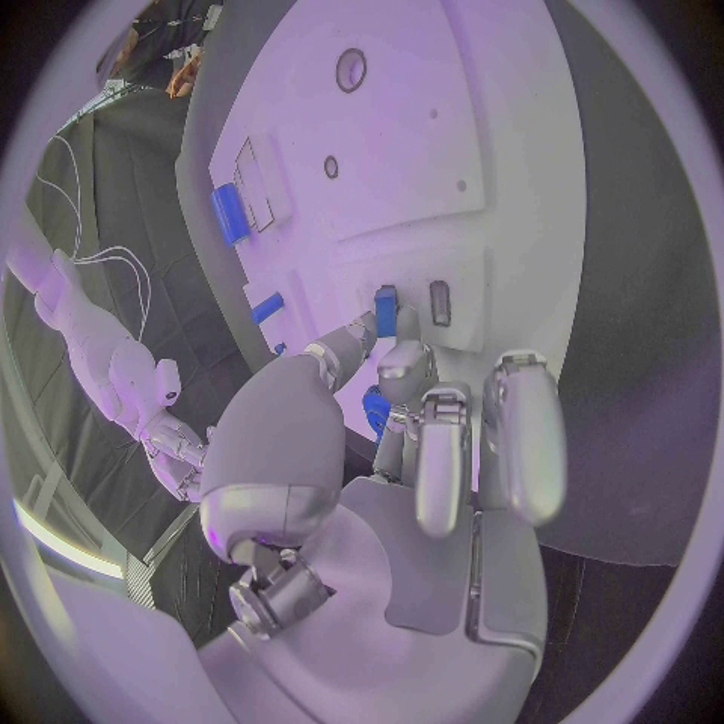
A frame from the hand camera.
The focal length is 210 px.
### Determine the distance from the surface at <495, 219> to the board at <453, 151>. Give it in inches. Leave out the unit.
1.3

### Which is closer to where the photo was taken from, the surface at <495, 219> or the surface at <383, 236>?
surface at <495, 219>

### Tell me the distance from the viewpoint to the board at <453, 151>. Give it in inches. Leave out the unit.
2.8

### Is the surface at <394, 246> less than 3.5in out from the lens?
no

### From the camera's viewpoint, is the surface at <296, 181> closer in than the surface at <418, 258>?
no

### I'd like the distance from the camera to the surface at <403, 195>. Give it in inches. Leave out the unit.
3.8

